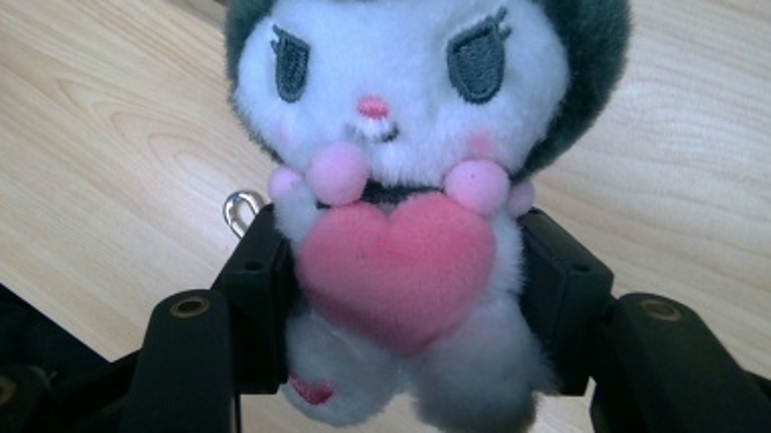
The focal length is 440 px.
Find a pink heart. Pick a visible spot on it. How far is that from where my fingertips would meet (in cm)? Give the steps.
Where the fingertips would meet: pixel (396, 241), depth ≈ 11.2 cm
Pink heart: pixel (393, 270), depth ≈ 7.4 cm
Forward = object depth - fingertip depth = 7.4 - 11.2 = -3.8 cm
Right of the fingertips ≈ -0.3 cm
Down from the fingertips ≈ 0.2 cm
Total distance = √(forward² + right² + down²) = √((-3.8)² + (-0.3)² + 0.2²) = 3.8 cm
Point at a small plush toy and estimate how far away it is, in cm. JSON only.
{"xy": [423, 81], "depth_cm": 7.0}
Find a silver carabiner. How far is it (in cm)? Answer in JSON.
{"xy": [241, 199], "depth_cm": 25.8}
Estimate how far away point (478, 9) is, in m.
0.07
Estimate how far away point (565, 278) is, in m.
0.07
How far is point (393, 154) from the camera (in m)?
0.07
